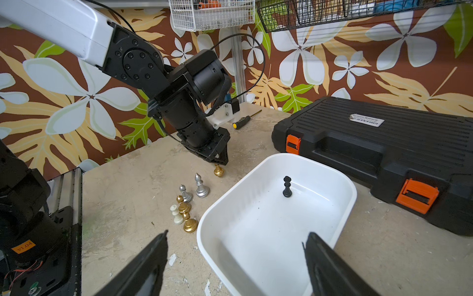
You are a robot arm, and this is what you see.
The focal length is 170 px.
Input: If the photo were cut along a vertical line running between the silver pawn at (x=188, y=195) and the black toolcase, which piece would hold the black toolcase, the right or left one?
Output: Right
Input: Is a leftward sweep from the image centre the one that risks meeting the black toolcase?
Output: No
